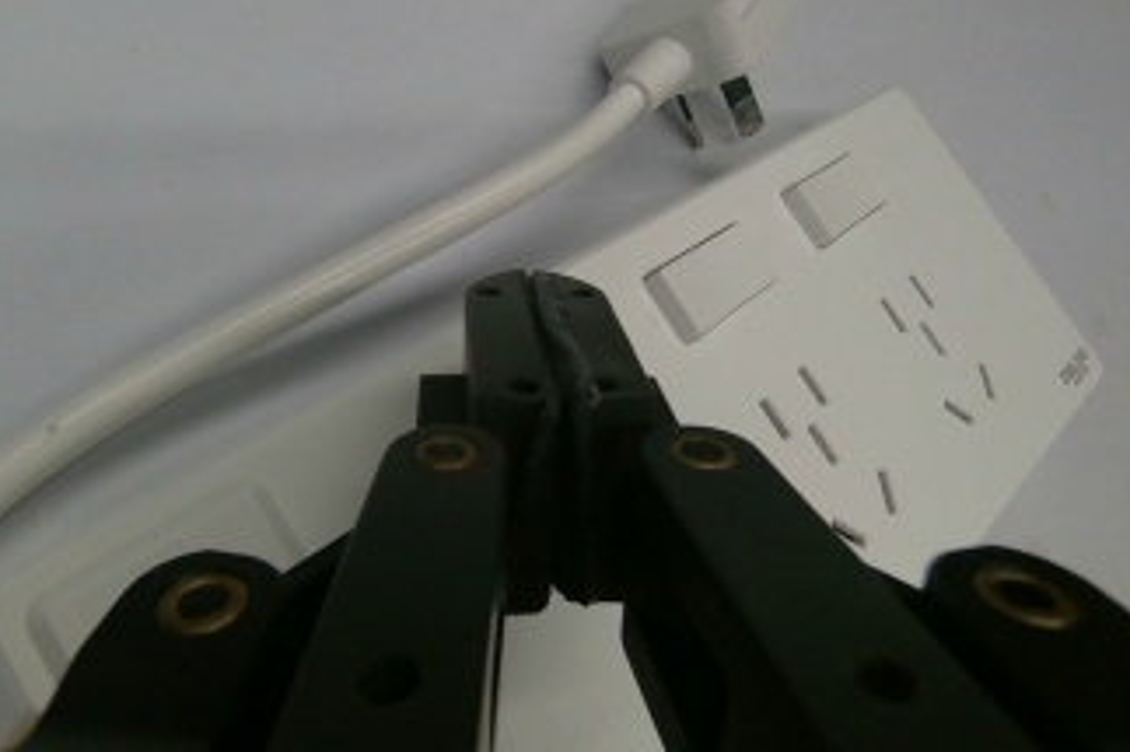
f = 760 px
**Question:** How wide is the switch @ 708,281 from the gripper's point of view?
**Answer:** 1.3 cm

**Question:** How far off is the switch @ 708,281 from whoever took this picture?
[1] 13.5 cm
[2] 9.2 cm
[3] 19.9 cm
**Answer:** 1

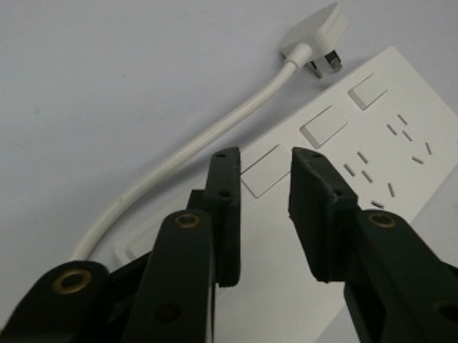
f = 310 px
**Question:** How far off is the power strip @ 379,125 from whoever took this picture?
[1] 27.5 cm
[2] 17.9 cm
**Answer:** 2

